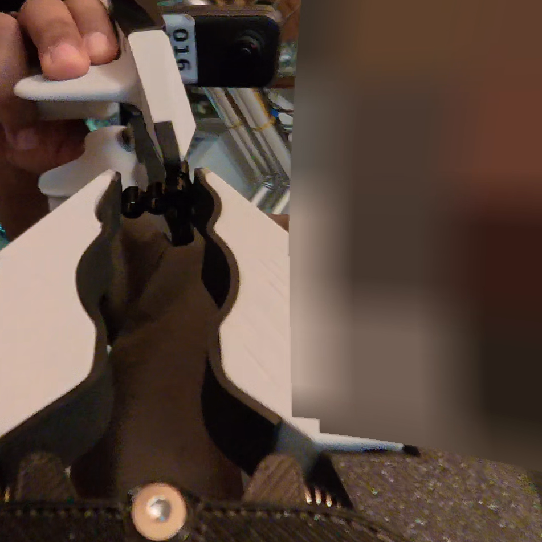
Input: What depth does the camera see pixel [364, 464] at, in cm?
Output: 7 centimetres
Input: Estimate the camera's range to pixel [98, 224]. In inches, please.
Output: 4 inches
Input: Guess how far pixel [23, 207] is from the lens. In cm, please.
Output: 32 centimetres
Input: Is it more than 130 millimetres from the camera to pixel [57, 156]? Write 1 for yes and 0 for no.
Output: 1
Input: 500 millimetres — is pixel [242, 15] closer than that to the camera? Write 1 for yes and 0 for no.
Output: 1
